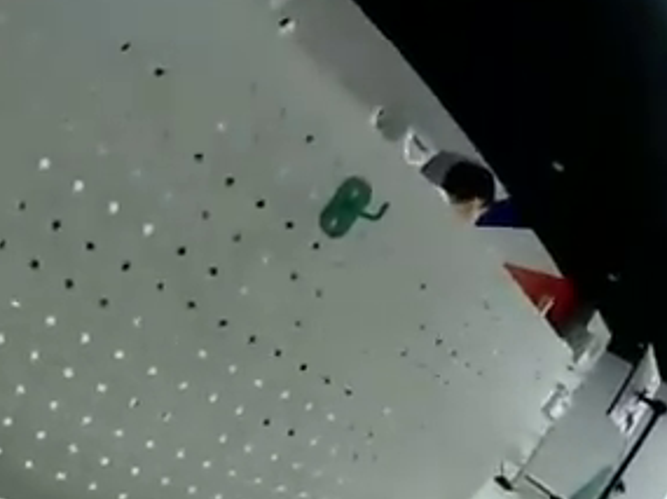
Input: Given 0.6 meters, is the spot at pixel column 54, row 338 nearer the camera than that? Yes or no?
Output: Yes
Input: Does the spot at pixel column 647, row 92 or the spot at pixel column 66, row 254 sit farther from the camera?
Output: The spot at pixel column 647, row 92
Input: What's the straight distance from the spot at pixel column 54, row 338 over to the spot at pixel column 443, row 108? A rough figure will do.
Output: ~3.5 meters
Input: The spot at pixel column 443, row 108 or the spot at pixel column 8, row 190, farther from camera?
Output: The spot at pixel column 443, row 108
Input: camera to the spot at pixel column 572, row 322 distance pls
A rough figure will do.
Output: ~3.9 meters
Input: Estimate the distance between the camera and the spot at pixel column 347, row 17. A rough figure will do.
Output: ~2.9 meters
